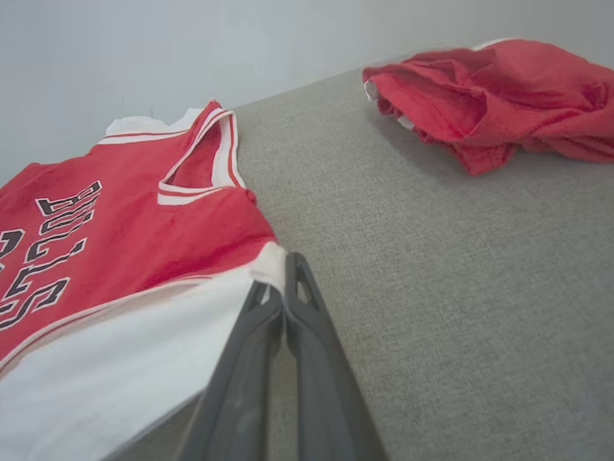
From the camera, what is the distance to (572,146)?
0.19 meters

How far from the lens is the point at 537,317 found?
13.8 cm

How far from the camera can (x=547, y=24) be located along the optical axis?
0.62 m

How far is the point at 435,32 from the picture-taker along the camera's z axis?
0.59 m

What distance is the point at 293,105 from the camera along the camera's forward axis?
1.176 ft

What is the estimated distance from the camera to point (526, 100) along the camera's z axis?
0.18 metres

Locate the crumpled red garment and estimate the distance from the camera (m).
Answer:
(527, 94), 0.179 m

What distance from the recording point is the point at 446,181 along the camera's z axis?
0.21 m

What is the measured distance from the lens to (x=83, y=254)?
0.716 ft

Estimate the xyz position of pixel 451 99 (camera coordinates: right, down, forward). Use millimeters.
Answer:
(85, -77, 195)

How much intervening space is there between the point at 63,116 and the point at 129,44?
173 mm

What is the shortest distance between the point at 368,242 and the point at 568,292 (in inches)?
3.72

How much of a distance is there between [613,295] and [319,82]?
0.36 meters

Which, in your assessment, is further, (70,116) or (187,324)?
(70,116)

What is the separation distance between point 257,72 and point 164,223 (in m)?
0.45

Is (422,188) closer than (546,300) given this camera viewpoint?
No

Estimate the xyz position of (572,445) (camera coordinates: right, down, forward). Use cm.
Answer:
(9.3, 7.5, 10.4)

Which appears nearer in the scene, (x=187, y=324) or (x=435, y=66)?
(x=187, y=324)
